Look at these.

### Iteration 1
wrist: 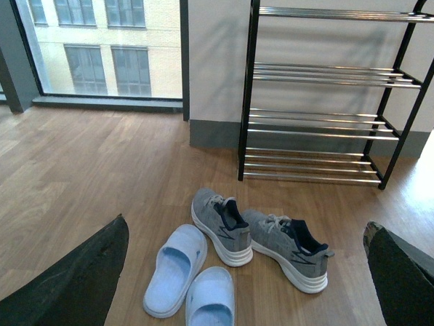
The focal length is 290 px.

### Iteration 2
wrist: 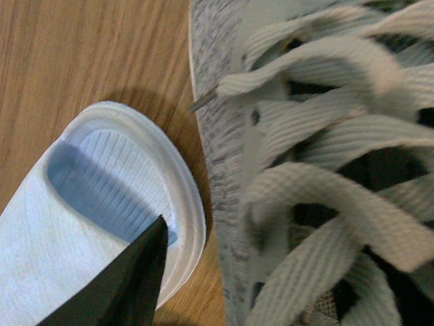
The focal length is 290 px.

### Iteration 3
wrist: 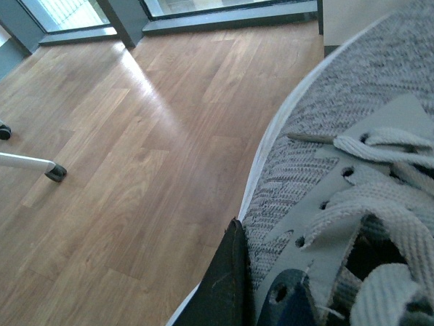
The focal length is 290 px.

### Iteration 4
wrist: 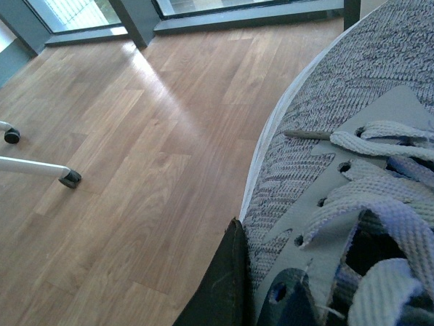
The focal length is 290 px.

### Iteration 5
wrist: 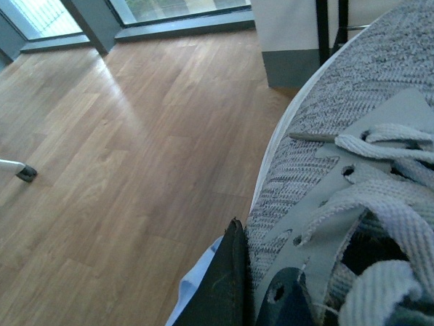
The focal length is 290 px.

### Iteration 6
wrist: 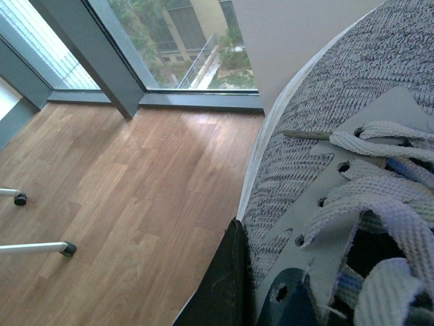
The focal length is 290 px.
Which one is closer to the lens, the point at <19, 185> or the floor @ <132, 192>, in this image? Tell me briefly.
Looks like the floor @ <132, 192>.
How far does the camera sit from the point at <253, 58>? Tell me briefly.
Around 54.1 cm.
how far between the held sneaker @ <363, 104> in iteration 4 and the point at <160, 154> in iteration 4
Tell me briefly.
Approximately 80.0 cm.
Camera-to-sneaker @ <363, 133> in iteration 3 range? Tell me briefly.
About 9.0 cm.
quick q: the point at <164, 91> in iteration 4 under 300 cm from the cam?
Yes.
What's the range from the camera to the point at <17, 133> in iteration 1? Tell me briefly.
Somewhere near 134.4 cm.
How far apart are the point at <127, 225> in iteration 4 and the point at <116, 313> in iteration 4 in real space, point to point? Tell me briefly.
About 21.1 cm apart.
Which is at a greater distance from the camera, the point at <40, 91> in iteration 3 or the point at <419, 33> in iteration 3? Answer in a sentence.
That's the point at <40, 91> in iteration 3.
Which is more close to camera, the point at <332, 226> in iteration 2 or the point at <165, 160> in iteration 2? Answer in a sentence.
The point at <332, 226> in iteration 2 is closest.
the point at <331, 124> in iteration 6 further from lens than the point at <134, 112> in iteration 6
No.
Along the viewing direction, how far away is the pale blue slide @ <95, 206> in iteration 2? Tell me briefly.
About 15.1 cm from the camera.
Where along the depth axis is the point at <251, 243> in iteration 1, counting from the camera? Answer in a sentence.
It's about 72.4 cm away.
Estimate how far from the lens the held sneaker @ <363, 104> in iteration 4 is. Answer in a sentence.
It's roughly 9.4 cm from the lens.
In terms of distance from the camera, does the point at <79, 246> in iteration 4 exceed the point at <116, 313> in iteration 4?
Yes.
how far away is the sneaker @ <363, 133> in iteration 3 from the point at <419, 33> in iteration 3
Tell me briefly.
Estimated: 5.3 cm.
